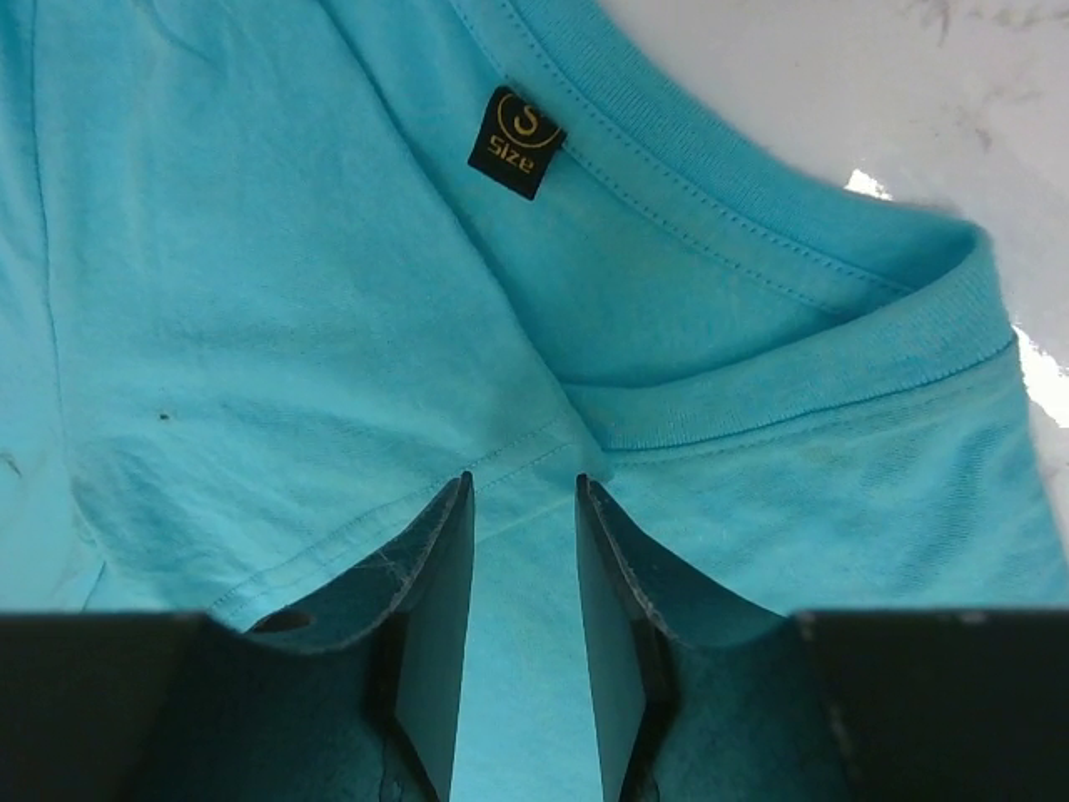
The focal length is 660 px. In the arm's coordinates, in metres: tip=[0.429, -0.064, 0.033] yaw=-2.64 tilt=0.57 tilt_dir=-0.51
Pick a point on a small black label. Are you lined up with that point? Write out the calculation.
Small black label: at (518, 141)
Where the gripper would land: (545, 460)
Error right in the picture ≈ -0.003 m
Error up in the picture ≈ 0.074 m
Picture right, in the arm's axes = (cos(yaw), sin(yaw)) = (cos(-2.64), sin(-2.64)) = (-0.877, -0.481)
Picture up, in the arm's axes = (-sin(yaw), cos(yaw)) = (0.481, -0.877)
Move = error right * picture right + error up * picture up = -0.003 * (-0.877, -0.481) + 0.074 * (0.481, -0.877) = (0.038, -0.063) m
Target = tip + move = (0.429, -0.064) + (0.038, -0.063) = (0.467, -0.127) m
Distance to move = sqrt(0.038^2 + (-0.063)^2) = 0.074 m
Lined up (within 0.02 m)? 0.074 >= 0.02, so no
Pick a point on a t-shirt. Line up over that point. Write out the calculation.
T-shirt: at (279, 318)
Where the gripper would land: (545, 460)
Error right in the picture ≈ -0.071 m
Error up in the picture ≈ 0.032 m
Picture right, in the arm's axes = (cos(yaw), sin(yaw)) = (cos(-2.64), sin(-2.64)) = (-0.877, -0.481)
Picture up, in the arm's axes = (-sin(yaw), cos(yaw)) = (0.481, -0.877)
Move = error right * picture right + error up * picture up = -0.071 * (-0.877, -0.481) + 0.032 * (0.481, -0.877) = (0.078, 0.006) m
Target = tip + move = (0.429, -0.064) + (0.078, 0.006) = (0.507, -0.058) m
Distance to move = sqrt(0.078^2 + 0.006^2) = 0.078 m
Lined up already (within 0.02 m)? 0.078 >= 0.02, so no
